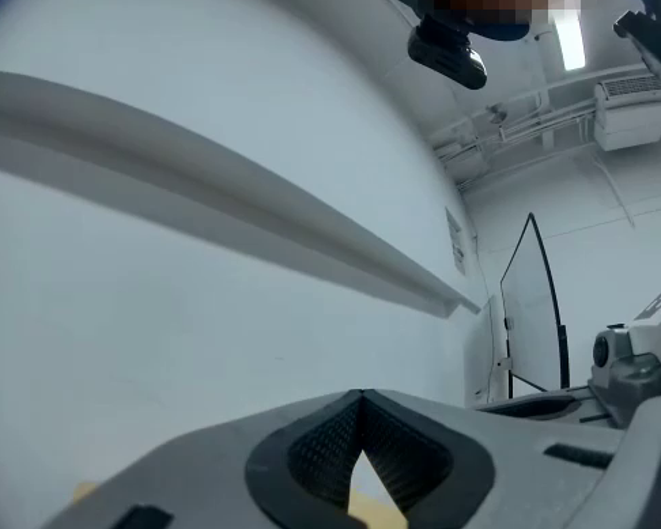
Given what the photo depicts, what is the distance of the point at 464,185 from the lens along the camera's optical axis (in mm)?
2344

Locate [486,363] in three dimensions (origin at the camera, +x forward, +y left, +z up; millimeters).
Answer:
(1574, -1572, -988)

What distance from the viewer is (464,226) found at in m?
2.01

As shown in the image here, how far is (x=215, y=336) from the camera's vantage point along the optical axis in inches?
18.07

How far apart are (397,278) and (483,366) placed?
5.114 ft

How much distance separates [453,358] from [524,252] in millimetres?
934

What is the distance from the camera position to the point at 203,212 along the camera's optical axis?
1.688 ft

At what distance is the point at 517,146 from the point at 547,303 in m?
2.50

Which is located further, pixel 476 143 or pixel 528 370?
pixel 476 143

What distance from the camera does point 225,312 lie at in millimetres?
492

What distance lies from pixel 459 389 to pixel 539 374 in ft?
2.08

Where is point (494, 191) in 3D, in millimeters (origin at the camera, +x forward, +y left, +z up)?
(2112, -2054, 1016)

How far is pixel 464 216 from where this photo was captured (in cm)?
215.0

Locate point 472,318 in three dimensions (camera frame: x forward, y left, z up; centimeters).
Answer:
(163.2, -135.3, -49.9)

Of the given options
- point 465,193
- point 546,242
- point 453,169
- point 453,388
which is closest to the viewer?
point 453,388

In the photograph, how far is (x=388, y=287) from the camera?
995mm

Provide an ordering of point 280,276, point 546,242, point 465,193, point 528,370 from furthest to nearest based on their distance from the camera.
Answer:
point 465,193
point 546,242
point 528,370
point 280,276

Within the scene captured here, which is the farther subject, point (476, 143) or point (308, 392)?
point (476, 143)

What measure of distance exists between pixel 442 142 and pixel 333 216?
6.912 feet

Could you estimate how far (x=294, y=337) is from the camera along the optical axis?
59.8 cm

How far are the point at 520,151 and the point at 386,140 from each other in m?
2.27

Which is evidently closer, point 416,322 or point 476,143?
point 416,322

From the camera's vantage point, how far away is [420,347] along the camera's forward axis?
1085 millimetres
